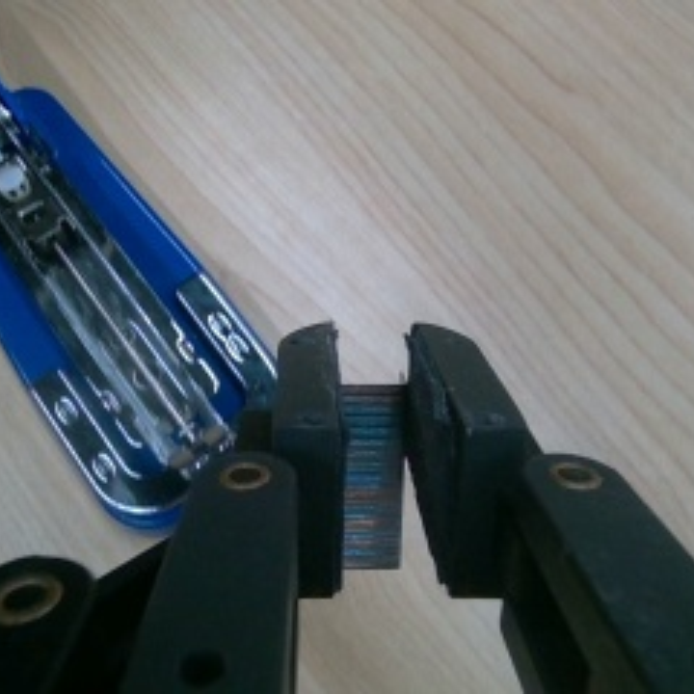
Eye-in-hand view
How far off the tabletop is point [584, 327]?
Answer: Around 0 mm
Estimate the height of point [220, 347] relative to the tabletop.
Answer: Around 17 mm
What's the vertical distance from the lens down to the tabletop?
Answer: Around 172 mm
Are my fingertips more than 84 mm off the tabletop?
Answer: Nope
